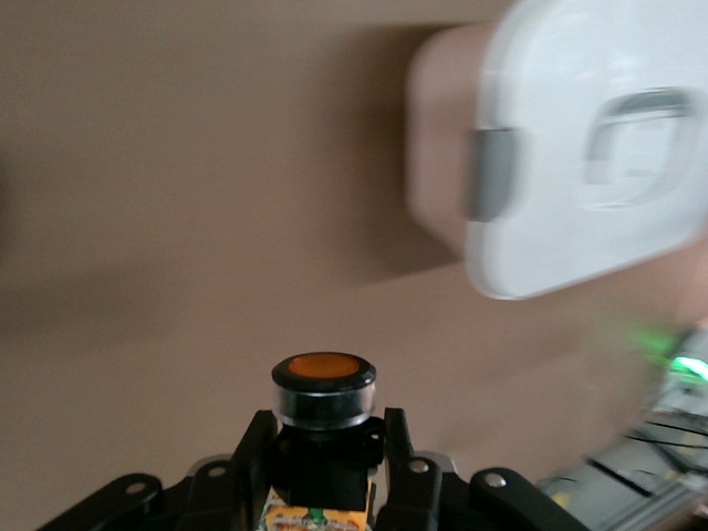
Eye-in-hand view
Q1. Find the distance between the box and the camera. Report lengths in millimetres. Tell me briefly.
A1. From the lens, the box is about 339 mm away.

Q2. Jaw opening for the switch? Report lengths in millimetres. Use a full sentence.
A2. A gripper closing on the switch needs an opening of about 30 mm.

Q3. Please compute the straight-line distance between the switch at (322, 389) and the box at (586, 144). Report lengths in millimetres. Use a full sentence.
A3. The distance of the switch from the box is about 318 mm.

